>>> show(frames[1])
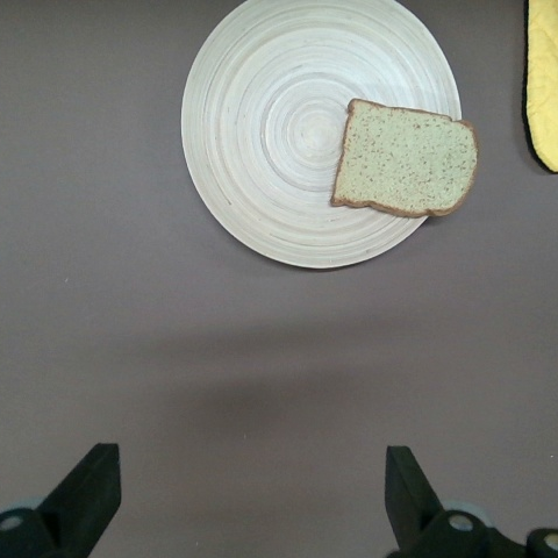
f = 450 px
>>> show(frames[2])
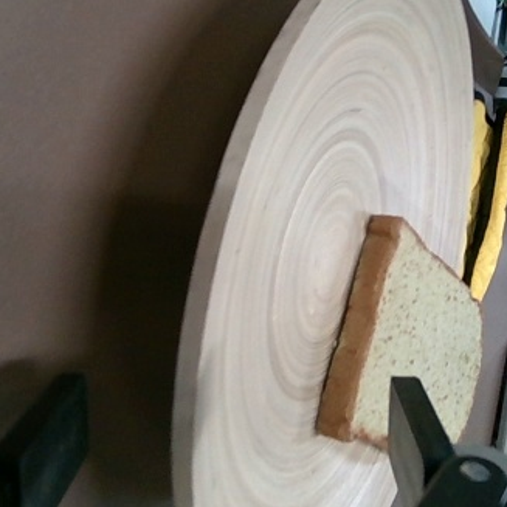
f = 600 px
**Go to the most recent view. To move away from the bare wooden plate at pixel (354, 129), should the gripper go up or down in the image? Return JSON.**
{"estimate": "down"}

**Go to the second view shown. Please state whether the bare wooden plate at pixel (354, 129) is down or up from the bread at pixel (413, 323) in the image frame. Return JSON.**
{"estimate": "up"}

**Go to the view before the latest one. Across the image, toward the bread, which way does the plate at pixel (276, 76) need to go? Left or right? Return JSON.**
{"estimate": "right"}

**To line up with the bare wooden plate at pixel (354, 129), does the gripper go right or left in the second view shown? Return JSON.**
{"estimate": "right"}

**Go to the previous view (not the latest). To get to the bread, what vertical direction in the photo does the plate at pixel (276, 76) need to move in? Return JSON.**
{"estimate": "down"}

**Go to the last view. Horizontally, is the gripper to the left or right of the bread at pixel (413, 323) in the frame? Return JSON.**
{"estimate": "left"}

